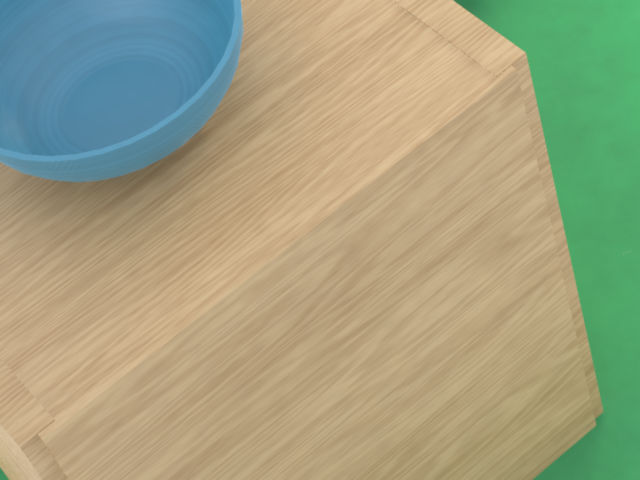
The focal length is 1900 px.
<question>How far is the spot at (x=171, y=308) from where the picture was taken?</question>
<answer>~788 millimeters</answer>
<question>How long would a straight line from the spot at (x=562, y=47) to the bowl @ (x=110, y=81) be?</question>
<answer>~441 millimeters</answer>
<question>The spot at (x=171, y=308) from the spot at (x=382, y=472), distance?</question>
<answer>~198 millimeters</answer>
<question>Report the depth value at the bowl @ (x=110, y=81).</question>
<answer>~871 millimeters</answer>
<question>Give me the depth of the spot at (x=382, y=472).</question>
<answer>~939 millimeters</answer>
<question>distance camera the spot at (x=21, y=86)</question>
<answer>~870 millimeters</answer>
